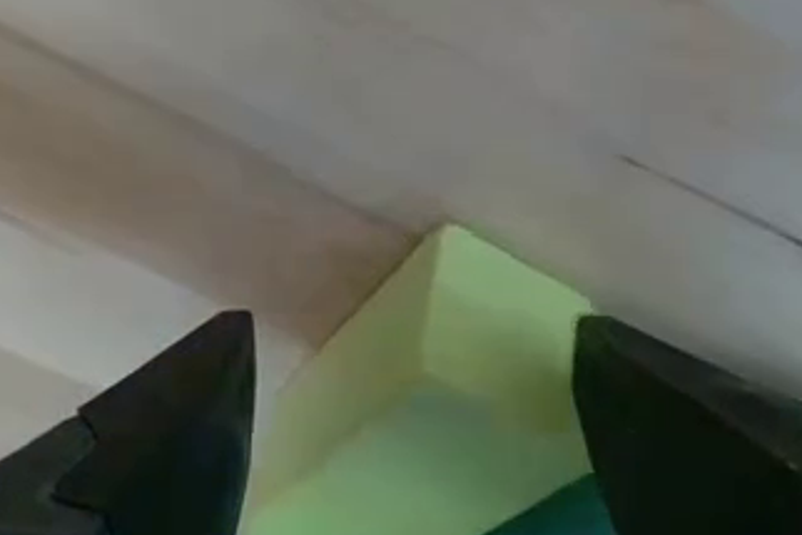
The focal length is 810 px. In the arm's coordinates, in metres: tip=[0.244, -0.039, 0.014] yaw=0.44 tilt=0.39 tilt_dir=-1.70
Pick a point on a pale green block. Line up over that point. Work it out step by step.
Pale green block: pixel (422, 441)
Spot straight below the gripper: (418, 344)
Error right in the image ≈ 0.003 m
Error up in the image ≈ -0.012 m
Image right, in the arm's axes = (cos(yaw), sin(yaw)) = (cos(0.44), sin(0.44)) = (0.905, 0.426)
Image up, in the arm's axes = (-sin(yaw), cos(yaw)) = (-0.426, 0.905)
Move = error right × image right + error up × image up = 0.003 × (0.905, 0.426) + (-0.012) × (-0.426, 0.905) = (0.008, -0.010) m
Goal = tip + move = (0.244, -0.039) + (0.008, -0.010) = (0.252, -0.049) m
Distance to move = √(0.008² + (-0.010)²) = 0.013 m
Already lined up (within 0.02 m)? 0.013 < 0.02, so yes
